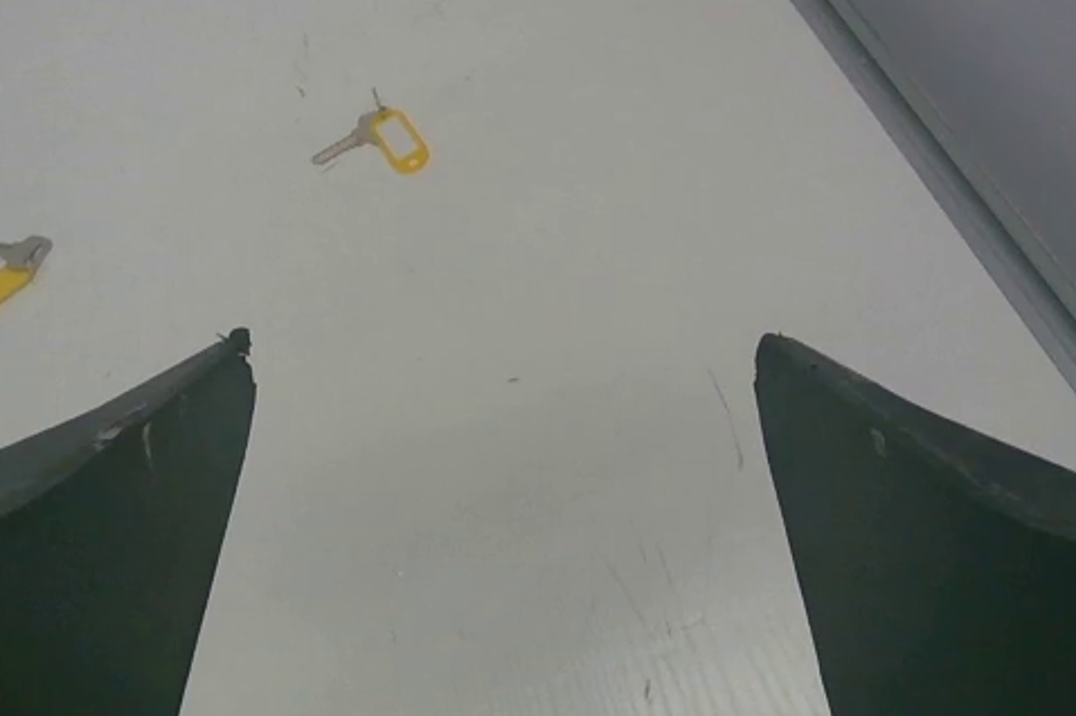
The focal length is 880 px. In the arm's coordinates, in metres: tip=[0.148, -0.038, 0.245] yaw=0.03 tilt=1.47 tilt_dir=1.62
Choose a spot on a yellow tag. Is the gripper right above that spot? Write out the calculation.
Yellow tag: pixel (395, 131)
Where the gripper would land: (610, 622)
Gap right in the image ≈ -0.107 m
Gap up in the image ≈ 0.266 m
Image right, in the arm's axes = (cos(yaw), sin(yaw)) = (cos(0.03), sin(0.03)) = (1.000, 0.030)
Image up, in the arm's axes = (-sin(yaw), cos(yaw)) = (-0.030, 1.000)
Move = gap right * image right + gap up * image up = -0.107 * (1.000, 0.030) + 0.266 * (-0.030, 1.000) = (-0.115, 0.263) m
New position = tip + move = (0.148, -0.038) + (-0.115, 0.263) = (0.033, 0.225) m
Length of the move = sqrt((-0.115)^2 + 0.263^2) = 0.287 m
Lined up (within 0.02 m)? 0.287 >= 0.02, so no
